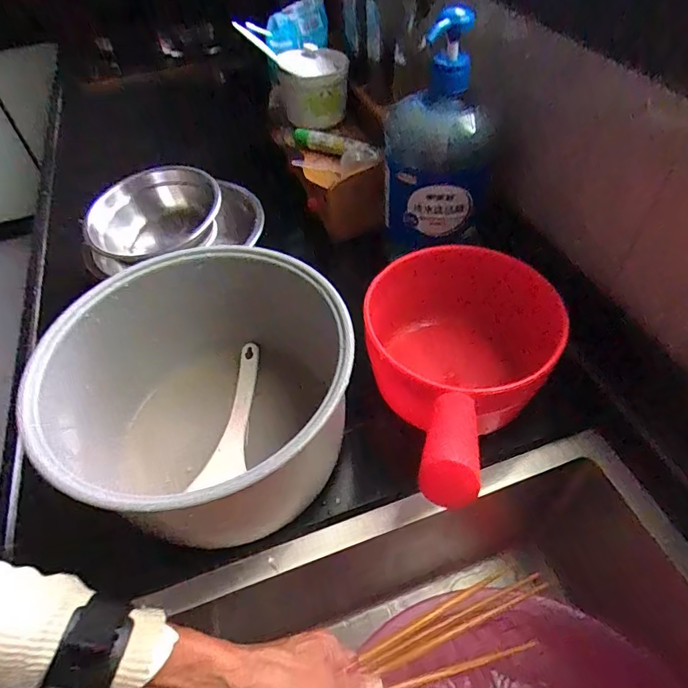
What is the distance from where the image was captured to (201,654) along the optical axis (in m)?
0.292

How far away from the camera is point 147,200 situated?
607 millimetres

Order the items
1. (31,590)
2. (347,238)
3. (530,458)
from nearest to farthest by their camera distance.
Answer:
(31,590), (530,458), (347,238)

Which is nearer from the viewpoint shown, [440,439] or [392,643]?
[440,439]

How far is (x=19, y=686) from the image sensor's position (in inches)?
10.32

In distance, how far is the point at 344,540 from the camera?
400 mm

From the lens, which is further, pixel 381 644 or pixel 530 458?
pixel 530 458

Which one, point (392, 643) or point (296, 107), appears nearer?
point (392, 643)

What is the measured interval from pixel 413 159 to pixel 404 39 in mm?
167

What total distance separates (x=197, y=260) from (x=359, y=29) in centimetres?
44.3

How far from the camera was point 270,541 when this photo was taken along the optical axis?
39.0cm

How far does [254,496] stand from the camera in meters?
0.364

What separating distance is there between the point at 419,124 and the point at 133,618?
0.481 m

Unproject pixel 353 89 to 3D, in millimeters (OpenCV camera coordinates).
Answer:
(13, -350, 647)

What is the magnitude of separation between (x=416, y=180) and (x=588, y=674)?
1.828ft

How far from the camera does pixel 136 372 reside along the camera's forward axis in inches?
18.28

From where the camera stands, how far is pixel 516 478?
42.8 centimetres

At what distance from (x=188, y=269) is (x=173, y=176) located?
0.727 feet

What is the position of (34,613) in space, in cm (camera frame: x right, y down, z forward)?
(-17.6, 15.4, 26.8)

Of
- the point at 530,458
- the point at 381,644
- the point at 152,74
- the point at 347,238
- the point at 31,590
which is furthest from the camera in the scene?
the point at 152,74

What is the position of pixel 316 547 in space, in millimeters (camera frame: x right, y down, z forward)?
(-23, 171, 396)

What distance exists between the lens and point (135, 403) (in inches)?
18.55

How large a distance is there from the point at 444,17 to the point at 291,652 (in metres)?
0.529
